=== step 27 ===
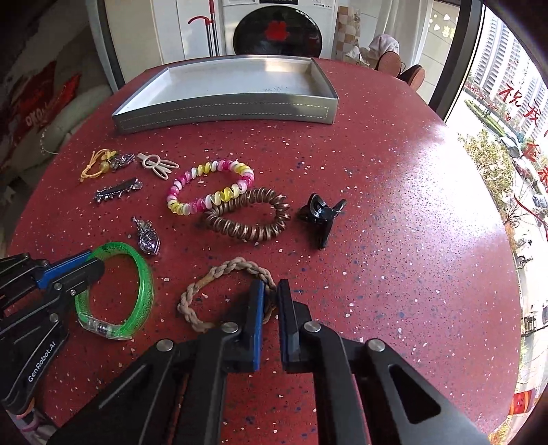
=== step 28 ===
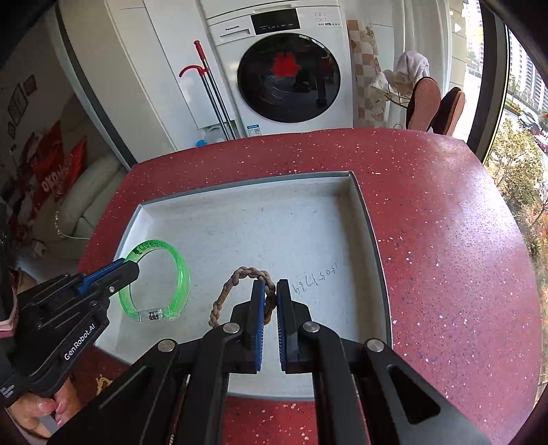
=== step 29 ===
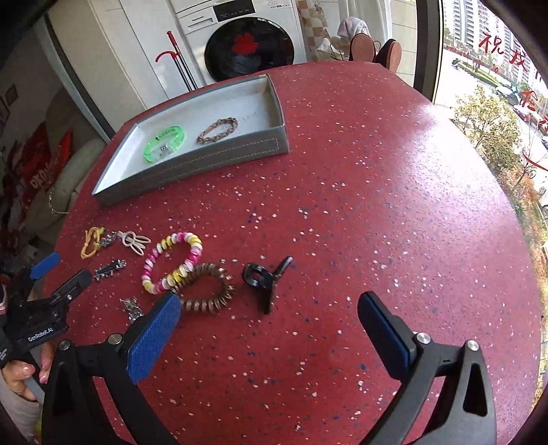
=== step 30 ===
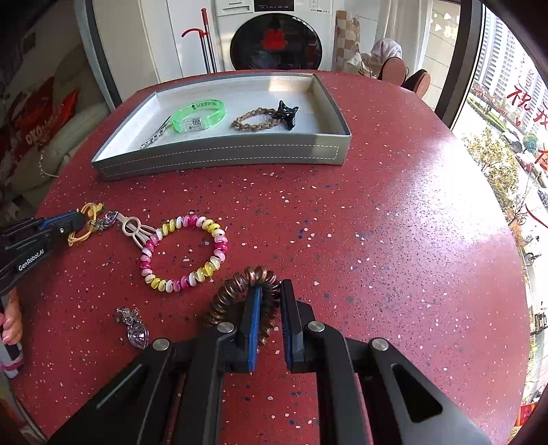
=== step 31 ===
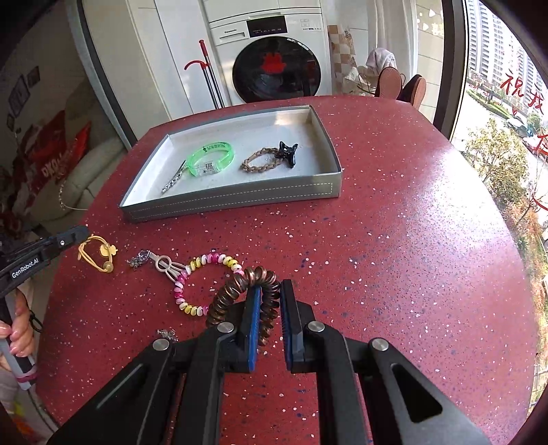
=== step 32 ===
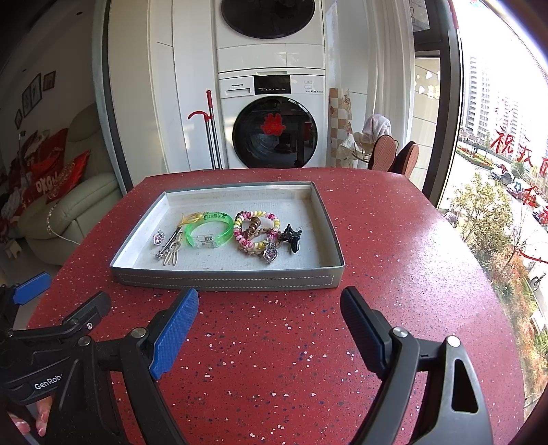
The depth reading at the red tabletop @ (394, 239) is 285 mm.
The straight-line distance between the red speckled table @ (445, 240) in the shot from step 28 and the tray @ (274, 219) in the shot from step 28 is 202 mm.
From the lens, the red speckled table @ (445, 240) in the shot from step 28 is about 173 mm away.
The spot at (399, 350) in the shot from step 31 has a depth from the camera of 126 mm.
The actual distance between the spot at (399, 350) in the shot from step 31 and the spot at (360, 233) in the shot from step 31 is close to 118 mm.
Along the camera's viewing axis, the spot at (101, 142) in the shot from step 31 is 841 mm out.
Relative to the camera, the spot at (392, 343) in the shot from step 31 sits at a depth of 131 mm.
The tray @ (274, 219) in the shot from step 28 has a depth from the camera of 234 mm.
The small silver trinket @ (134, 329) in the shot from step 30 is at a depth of 115 mm.
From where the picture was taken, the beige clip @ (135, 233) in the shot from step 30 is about 158 mm away.
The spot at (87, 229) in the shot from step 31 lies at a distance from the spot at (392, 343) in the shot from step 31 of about 318 mm.
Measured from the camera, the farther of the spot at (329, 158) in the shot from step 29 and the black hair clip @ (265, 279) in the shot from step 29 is the spot at (329, 158) in the shot from step 29.
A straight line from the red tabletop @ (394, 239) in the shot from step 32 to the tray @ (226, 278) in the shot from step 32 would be 252 mm long.
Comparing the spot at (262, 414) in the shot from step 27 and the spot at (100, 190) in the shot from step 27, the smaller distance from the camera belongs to the spot at (262, 414) in the shot from step 27.
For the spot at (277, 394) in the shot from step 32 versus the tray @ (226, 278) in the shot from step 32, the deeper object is the tray @ (226, 278) in the shot from step 32.
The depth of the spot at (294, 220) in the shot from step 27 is 154 mm.
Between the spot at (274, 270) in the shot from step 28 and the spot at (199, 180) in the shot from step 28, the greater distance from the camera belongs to the spot at (199, 180) in the shot from step 28.
